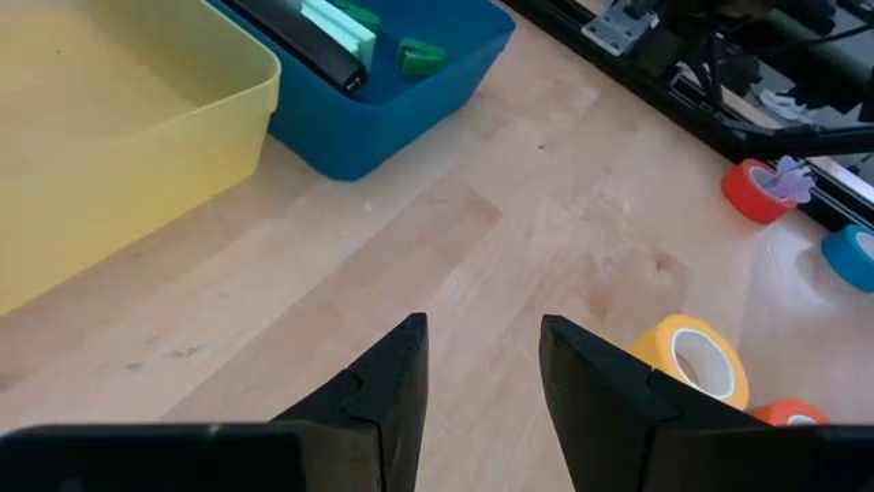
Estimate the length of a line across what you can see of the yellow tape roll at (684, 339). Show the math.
Real span ~ 6.1 cm
Opposite edges: (651, 329), (746, 378)
Apparent span = sqrt((746 - 651)**2 + (378 - 329)**2) = 107 px
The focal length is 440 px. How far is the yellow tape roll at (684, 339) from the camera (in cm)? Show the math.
Depth = focal length * real span / apparent span = 440 * 6.1 / 107 = 25.1 cm
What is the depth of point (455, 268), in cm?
26.4
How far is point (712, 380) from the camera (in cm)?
25.7
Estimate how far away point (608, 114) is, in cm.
43.5
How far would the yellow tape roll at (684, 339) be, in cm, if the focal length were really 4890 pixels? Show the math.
Depth = focal length * real span / apparent span = 4890 * 6.1 / 107 = 278.8 cm
